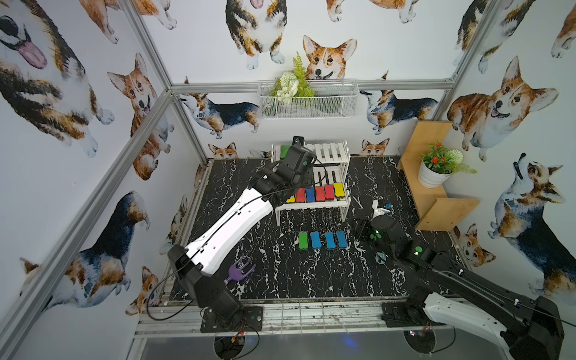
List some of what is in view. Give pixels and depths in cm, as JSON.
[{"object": "artificial fern and flowers", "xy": [289, 86], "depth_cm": 80.7}]
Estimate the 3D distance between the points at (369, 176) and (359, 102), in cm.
37.6
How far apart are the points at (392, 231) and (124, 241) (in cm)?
79.1
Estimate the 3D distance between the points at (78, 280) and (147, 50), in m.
0.755
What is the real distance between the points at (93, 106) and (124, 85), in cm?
15.1
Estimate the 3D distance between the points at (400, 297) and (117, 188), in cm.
97.6
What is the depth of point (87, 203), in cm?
56.1
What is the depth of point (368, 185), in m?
1.121
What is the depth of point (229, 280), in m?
0.831
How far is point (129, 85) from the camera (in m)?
0.736
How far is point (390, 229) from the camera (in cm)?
56.8
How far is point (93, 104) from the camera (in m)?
0.596
